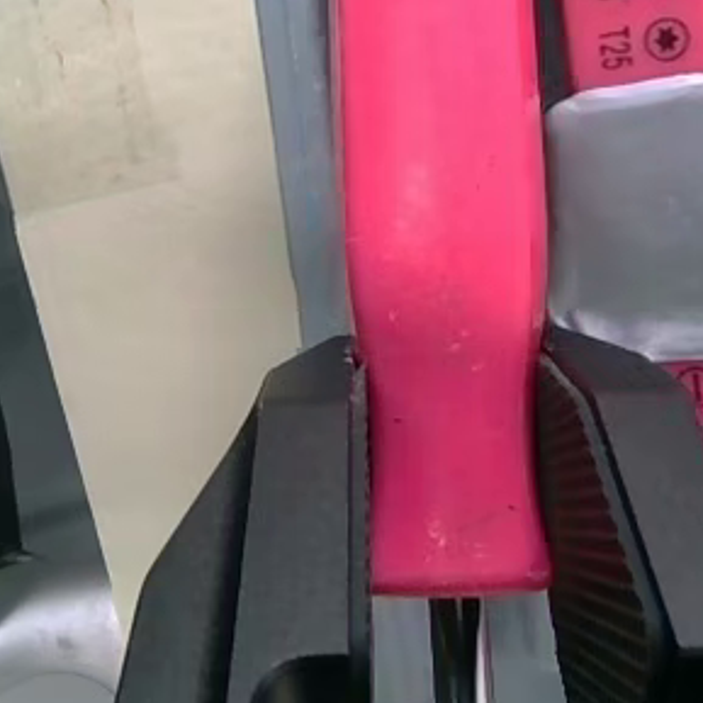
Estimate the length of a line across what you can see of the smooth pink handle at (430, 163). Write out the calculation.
Real span ≈ 2.0 cm
Edge pixels: (338, 169), (542, 156)
Span in the image = √((542 - 338)² + (169 - 156)²) = 204 px
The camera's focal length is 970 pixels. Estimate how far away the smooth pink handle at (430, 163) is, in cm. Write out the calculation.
Depth = focal length · real span / span in the image = 970 · 2.0 / 204 = 9.5 cm
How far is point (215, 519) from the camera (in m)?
0.07
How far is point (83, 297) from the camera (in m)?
0.16
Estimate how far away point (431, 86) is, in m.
0.09
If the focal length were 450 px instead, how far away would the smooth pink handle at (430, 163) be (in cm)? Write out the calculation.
Depth = focal length · real span / span in the image = 450 · 2.0 / 204 = 4.4 cm
